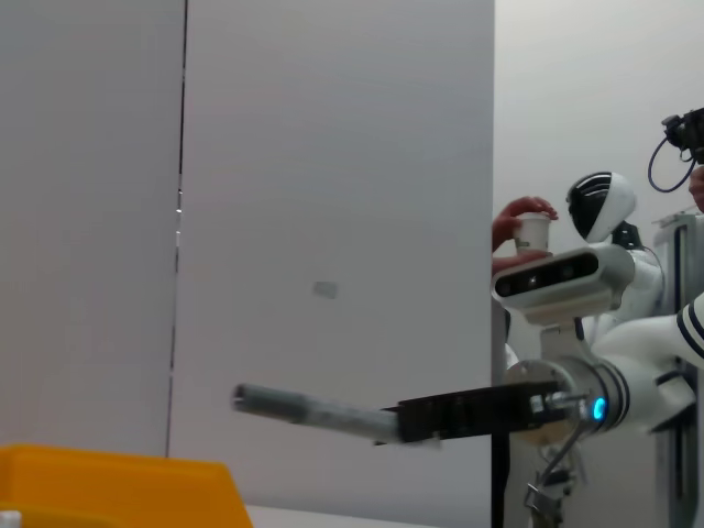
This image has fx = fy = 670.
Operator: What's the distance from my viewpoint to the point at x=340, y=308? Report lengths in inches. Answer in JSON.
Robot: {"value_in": 32.8}
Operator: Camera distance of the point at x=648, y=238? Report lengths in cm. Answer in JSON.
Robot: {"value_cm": 247.4}
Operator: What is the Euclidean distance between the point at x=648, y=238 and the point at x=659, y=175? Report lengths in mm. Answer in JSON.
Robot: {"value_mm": 229}
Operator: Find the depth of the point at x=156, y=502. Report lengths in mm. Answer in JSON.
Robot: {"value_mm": 491}
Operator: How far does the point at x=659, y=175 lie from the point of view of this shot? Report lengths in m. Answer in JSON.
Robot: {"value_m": 2.441}
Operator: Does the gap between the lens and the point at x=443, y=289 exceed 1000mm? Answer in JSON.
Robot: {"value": false}
